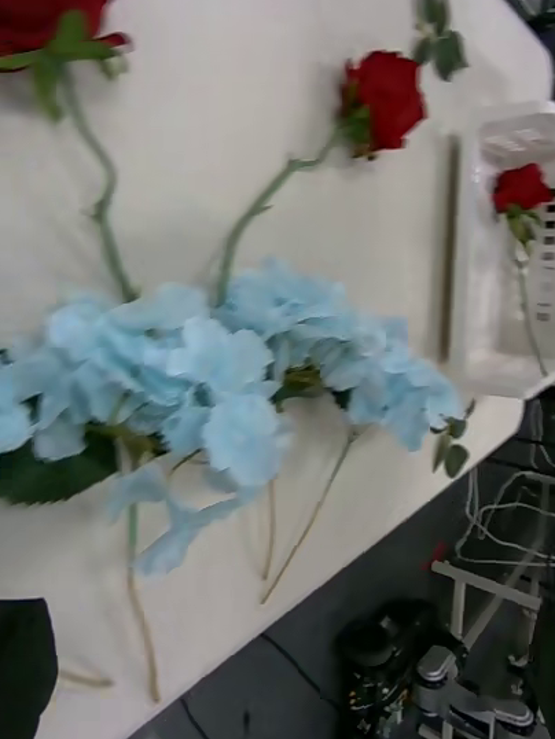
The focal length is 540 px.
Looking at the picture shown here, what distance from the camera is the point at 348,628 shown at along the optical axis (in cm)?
219.2

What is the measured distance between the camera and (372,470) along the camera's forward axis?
635mm

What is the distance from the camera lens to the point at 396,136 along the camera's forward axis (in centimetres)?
47.6

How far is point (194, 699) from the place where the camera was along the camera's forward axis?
1.591m

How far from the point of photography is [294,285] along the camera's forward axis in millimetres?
374

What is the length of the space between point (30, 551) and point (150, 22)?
33.3 cm

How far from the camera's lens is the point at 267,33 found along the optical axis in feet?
1.336

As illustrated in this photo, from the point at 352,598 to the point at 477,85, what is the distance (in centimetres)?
197.1

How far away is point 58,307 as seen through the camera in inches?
12.39

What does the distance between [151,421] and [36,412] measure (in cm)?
6.0

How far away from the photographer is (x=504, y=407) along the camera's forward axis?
1012mm

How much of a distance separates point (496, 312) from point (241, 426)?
0.707 m

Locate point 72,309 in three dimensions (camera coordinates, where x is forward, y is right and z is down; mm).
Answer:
(290, -109, -32)

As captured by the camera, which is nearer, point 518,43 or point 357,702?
point 518,43

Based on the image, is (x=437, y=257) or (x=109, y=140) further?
(x=437, y=257)

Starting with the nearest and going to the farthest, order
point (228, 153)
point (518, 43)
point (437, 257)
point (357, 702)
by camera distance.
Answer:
point (228, 153), point (437, 257), point (518, 43), point (357, 702)

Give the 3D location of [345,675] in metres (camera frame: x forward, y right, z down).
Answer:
(2.211, 0.277, 1.240)

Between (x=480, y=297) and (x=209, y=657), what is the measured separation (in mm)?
612

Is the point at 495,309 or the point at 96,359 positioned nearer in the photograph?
the point at 96,359

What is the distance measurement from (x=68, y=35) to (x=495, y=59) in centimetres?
73.6

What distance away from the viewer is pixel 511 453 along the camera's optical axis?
11.700ft

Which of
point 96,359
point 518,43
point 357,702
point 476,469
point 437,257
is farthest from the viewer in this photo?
point 476,469

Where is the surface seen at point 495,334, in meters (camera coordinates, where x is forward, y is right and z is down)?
(0.880, 0.361, -0.058)
